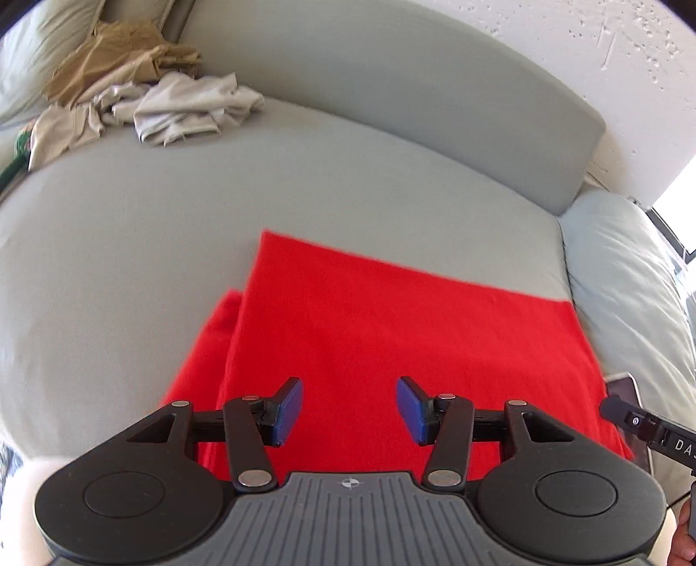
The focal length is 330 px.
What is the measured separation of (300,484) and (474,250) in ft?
1.145

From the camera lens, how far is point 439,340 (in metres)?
0.256

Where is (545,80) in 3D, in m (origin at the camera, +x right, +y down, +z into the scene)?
(0.349, -0.393, 0.388)

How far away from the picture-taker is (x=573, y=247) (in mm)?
452

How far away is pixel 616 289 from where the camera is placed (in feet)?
1.197

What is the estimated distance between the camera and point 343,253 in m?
0.281

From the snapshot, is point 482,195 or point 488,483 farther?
point 482,195

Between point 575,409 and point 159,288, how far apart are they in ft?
1.258

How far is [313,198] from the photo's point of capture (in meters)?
0.318

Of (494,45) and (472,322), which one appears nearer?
(472,322)

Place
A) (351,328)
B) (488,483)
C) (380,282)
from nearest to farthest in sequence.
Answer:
1. (488,483)
2. (351,328)
3. (380,282)

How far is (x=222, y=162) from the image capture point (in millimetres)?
313

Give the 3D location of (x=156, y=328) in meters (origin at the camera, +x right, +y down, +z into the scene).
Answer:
(-0.133, 0.019, 0.191)

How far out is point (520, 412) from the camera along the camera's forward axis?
0.081 meters

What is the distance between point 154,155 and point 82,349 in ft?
0.805

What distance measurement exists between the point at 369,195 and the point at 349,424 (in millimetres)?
255

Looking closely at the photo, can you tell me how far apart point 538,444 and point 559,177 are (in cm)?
60.4

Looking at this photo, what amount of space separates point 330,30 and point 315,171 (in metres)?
0.314

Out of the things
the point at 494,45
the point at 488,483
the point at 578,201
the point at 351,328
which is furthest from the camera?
the point at 578,201

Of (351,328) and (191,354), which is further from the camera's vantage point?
(351,328)

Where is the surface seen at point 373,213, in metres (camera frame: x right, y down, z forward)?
(0.025, -0.092, 0.333)

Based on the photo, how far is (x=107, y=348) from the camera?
0.168 meters

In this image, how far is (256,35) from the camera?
0.406 m
